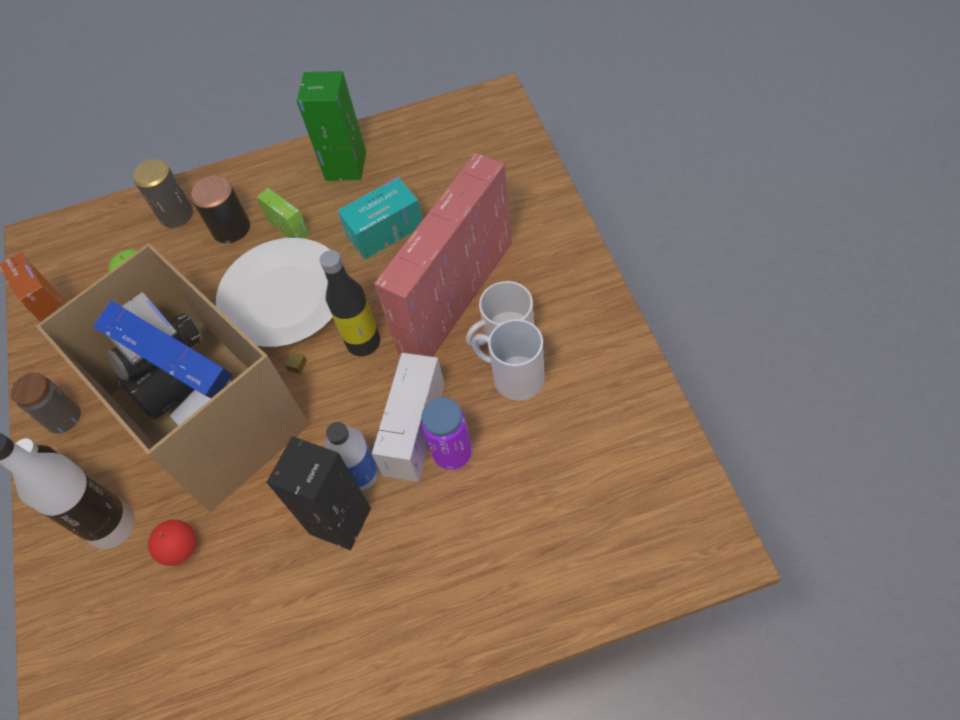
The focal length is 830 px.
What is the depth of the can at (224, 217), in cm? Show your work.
Physical size ≈ 12.4 cm
Edges: (203, 178), (237, 240)
Size in pixels = √((237 − 203)² + (240 − 178)²) = 71 px
Depth = focal length × physical size / size in pixels = 830 × 12.4 / 71 = 145.0 cm
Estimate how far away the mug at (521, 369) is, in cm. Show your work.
Physical size ≈ 12.4 cm
Edges: (499, 325), (534, 395)
Size in pixels = √((534 − 499)² + (395 − 325)²) = 78 px
Depth = focal length × physical size / size in pixels = 830 × 12.4 / 78 = 131.9 cm
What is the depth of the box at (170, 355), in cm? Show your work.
Physical size ≈ 20.4 cm
Edges: (102, 314), (223, 387)
Size in pixels = √((223 − 102)² + (387 − 314)²) = 141 px
Depth = focal length × physical size / size in pixels = 830 × 20.4 / 141 = 120.1 cm
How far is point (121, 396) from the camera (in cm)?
138.3
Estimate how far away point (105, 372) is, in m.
1.347
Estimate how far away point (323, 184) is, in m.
1.588
